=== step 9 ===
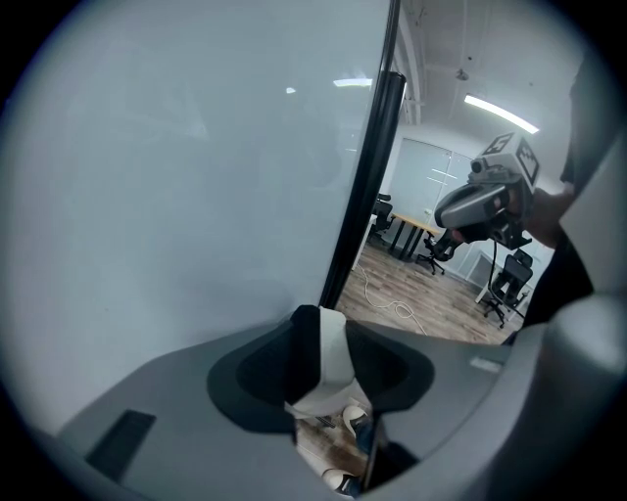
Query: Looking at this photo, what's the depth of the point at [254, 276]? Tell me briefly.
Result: The depth at the point at [254, 276] is 0.07 m.
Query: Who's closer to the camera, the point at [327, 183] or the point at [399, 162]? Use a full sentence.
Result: Out of the point at [327, 183] and the point at [399, 162], closest to the camera is the point at [327, 183].
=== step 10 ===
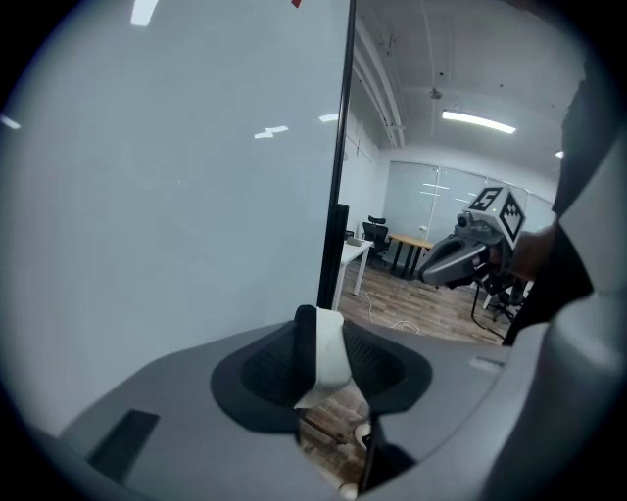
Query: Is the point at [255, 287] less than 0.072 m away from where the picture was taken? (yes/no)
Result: No.
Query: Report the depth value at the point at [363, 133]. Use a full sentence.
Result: The camera sees the point at [363, 133] at a depth of 2.12 m.
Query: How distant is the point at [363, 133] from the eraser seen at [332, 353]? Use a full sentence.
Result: In the real scene, the eraser seen at [332, 353] and the point at [363, 133] are separated by 3.03 m, point to point.
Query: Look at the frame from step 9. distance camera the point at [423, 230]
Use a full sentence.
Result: The point at [423, 230] lies at roughly 2.41 m from the camera.
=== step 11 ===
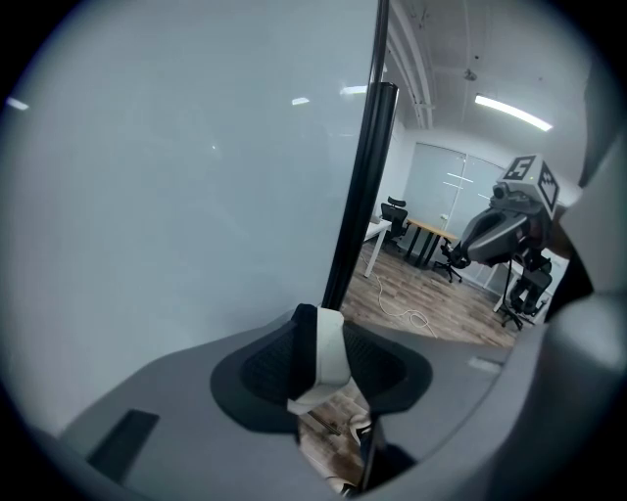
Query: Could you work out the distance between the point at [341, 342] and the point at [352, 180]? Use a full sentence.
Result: The 3D distance between the point at [341, 342] and the point at [352, 180] comes to 0.13 m.
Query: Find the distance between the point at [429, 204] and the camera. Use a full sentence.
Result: The z-distance from the camera to the point at [429, 204] is 2.51 m.
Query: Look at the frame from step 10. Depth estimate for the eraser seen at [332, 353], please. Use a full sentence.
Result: From where the picture was taken, the eraser seen at [332, 353] is about 0.09 m away.
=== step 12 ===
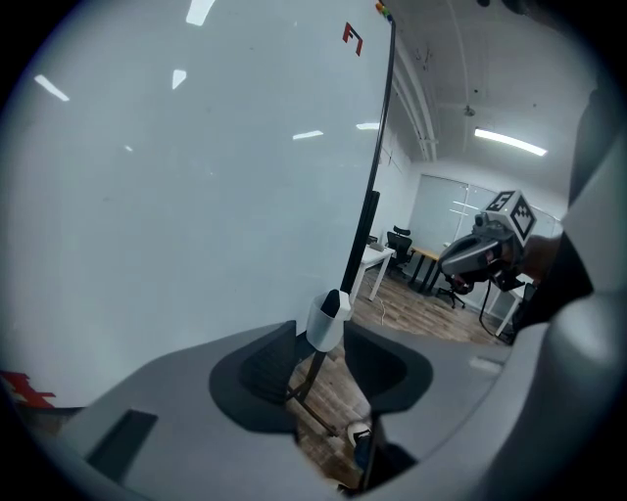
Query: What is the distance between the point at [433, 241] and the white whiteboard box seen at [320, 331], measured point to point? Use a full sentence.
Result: The straight-line distance between the point at [433, 241] and the white whiteboard box seen at [320, 331] is 3.50 m.
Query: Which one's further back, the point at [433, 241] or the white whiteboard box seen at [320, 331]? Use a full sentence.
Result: Of the point at [433, 241] and the white whiteboard box seen at [320, 331], the one sitting further away is the point at [433, 241].
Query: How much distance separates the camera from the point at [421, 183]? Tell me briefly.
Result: The point at [421, 183] sits 2.78 m from the camera.
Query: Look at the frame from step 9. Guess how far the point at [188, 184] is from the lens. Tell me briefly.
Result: The depth at the point at [188, 184] is 0.03 m.
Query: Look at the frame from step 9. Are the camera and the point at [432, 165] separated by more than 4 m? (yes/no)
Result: No.
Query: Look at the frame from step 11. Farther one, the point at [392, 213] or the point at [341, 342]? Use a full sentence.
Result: Comparing the point at [341, 342] and the point at [392, 213], the more distant object is the point at [392, 213].
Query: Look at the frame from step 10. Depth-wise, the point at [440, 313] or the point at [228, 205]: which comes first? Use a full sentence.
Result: Of the point at [228, 205] and the point at [440, 313], the one nearer the lens is the point at [228, 205].
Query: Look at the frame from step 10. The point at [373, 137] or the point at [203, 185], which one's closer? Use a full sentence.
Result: The point at [203, 185] and the point at [373, 137] differ in depth, and the closer of them is the point at [203, 185].
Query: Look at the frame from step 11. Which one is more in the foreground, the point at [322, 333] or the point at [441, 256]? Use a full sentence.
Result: Of the point at [322, 333] and the point at [441, 256], nearest the camera position is the point at [322, 333].
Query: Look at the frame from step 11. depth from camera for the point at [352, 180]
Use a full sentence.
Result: The point at [352, 180] appears at a camera distance of 0.12 m.
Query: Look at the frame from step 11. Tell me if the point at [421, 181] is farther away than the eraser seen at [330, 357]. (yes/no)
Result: Yes.
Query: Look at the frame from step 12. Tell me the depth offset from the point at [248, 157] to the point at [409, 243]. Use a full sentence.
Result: The depth offset of the point at [409, 243] relative to the point at [248, 157] is 2.41 m.
